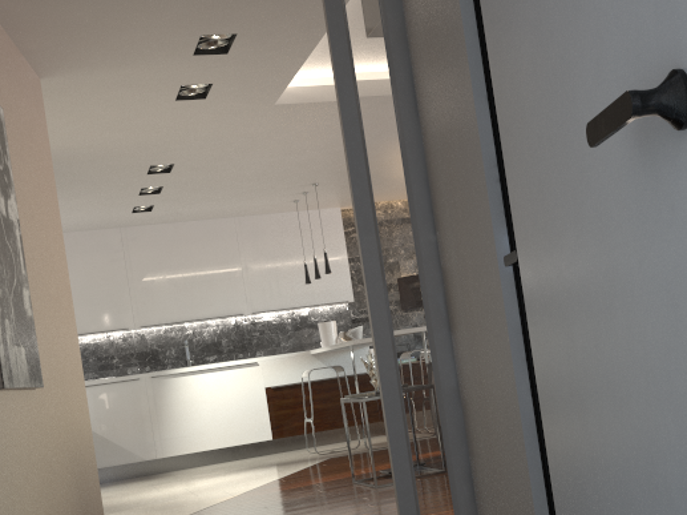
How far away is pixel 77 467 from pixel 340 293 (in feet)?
23.5

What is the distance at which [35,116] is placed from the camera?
6228 millimetres

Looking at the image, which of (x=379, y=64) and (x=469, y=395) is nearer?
(x=469, y=395)

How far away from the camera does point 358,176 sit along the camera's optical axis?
13.7 ft

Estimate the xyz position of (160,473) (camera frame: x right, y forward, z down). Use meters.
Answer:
(-1.79, 11.87, 2.13)

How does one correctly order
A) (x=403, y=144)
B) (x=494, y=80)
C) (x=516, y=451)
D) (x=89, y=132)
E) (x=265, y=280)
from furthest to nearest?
(x=265, y=280) → (x=89, y=132) → (x=403, y=144) → (x=516, y=451) → (x=494, y=80)

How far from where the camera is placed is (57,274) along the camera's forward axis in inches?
241

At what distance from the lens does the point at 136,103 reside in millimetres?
7346

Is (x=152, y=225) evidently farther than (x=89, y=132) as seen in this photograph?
Yes

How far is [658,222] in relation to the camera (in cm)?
125

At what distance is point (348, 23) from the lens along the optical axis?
4.26 meters

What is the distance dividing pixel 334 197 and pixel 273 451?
2.67 m

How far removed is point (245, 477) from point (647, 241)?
868 centimetres

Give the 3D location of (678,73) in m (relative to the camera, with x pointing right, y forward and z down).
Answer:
(0.33, 1.12, -0.18)

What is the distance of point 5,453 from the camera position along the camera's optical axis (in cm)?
431

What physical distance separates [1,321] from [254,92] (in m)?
3.26

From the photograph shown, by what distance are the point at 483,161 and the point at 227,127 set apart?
5.31 m

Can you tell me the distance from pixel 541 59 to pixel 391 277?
2546 millimetres

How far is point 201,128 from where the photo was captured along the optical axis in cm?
824

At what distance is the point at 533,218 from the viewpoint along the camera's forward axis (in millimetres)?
1835

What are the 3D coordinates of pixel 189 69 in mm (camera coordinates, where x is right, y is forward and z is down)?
(-822, 6733, -1021)

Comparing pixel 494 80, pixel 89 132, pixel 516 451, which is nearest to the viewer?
pixel 494 80

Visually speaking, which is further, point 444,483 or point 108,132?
point 108,132
